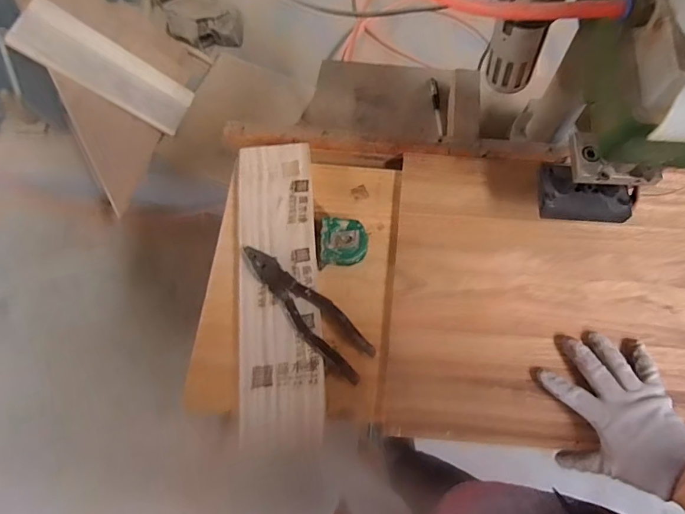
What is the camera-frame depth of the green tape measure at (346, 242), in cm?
52.2
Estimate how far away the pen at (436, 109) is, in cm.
73.8
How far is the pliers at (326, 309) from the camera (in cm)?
49.0
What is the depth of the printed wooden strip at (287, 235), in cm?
51.0
